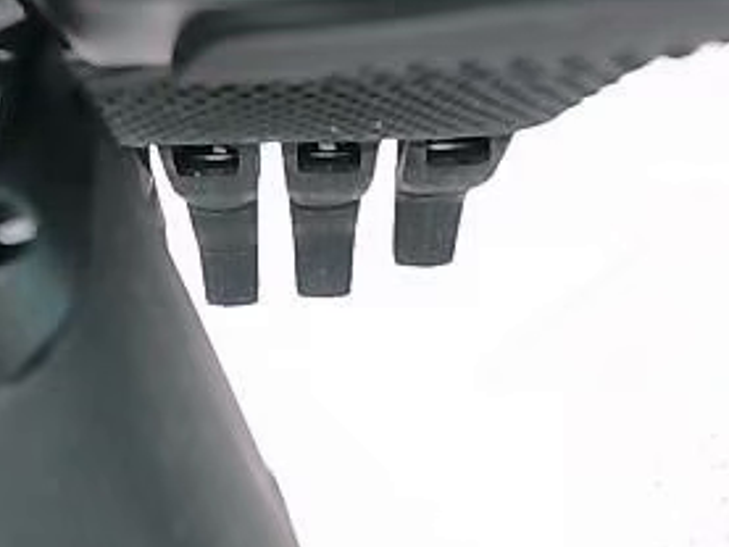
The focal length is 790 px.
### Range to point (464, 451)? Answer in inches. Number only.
20.7

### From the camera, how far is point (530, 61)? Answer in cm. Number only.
7.0

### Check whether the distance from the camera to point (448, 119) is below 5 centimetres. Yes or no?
No.

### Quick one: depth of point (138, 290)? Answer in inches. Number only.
2.5

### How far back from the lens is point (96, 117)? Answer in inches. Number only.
2.5

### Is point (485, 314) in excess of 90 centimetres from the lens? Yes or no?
No.

